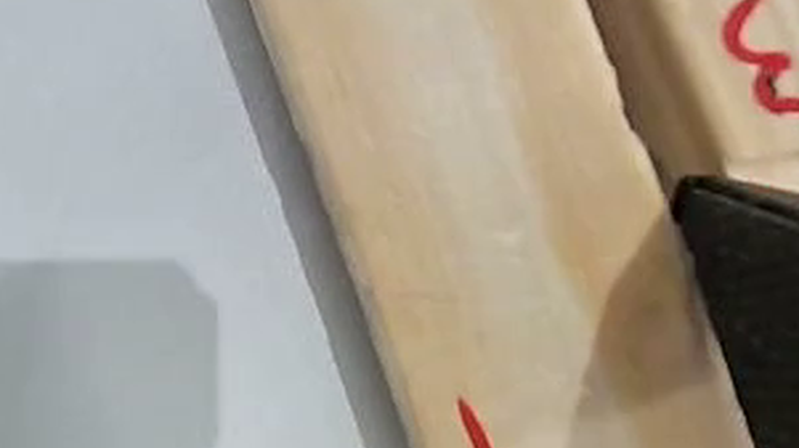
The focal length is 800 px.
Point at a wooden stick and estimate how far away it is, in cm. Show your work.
Pixel: (492, 192)
Edges: (314, 155), (603, 51)
Size in the image = √((603 - 314)² + (155 - 51)²) = 307 px
Real size ≈ 4.0 cm
Distance from the camera = focal length · real size / size in the image = 800 · 4.0 / 307 = 10.4 cm
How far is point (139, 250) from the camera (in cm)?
11.3
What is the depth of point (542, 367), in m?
0.10
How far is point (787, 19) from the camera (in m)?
0.11
